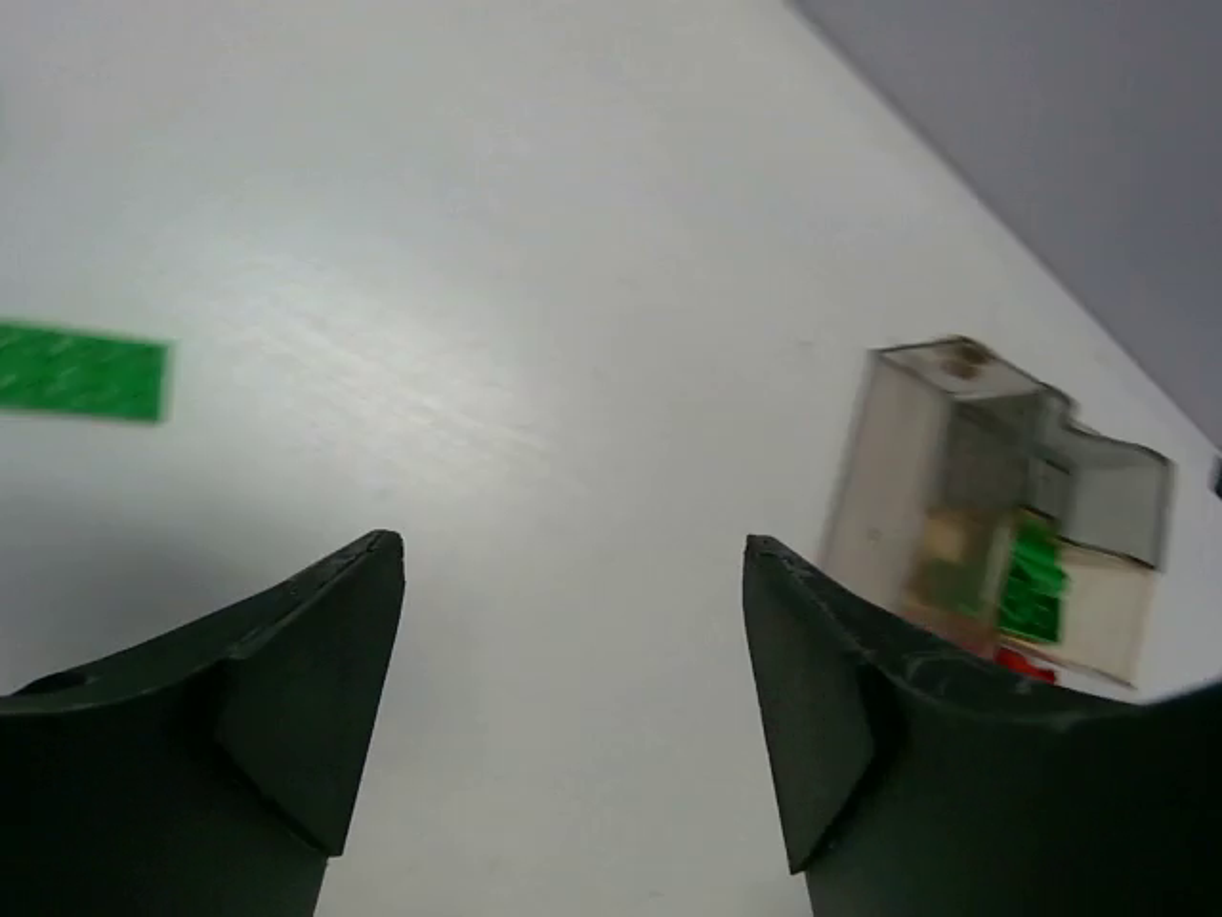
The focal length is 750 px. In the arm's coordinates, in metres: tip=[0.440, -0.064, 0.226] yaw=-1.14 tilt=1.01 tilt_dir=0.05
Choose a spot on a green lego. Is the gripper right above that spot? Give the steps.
Green lego: at (58, 371)
Going straight down, the gripper lands at: (348, 510)
Error right in the image ≈ -0.107 m
Error up in the image ≈ 0.055 m
Image right, in the arm's axes = (cos(yaw), sin(yaw)) = (cos(-1.14), sin(-1.14)) = (0.418, -0.909)
Image up, in the arm's axes = (-sin(yaw), cos(yaw)) = (0.909, 0.418)
Move = error right × image right + error up × image up = -0.107 × (0.418, -0.909) + 0.055 × (0.909, 0.418) = (0.005, 0.120) m
Target = tip + move = (0.440, -0.064) + (0.005, 0.120) = (0.445, 0.056) m
Length of the move = √(0.005² + 0.120²) = 0.120 m
Lined up (within 0.02 m)? 0.120 ≥ 0.02, so no
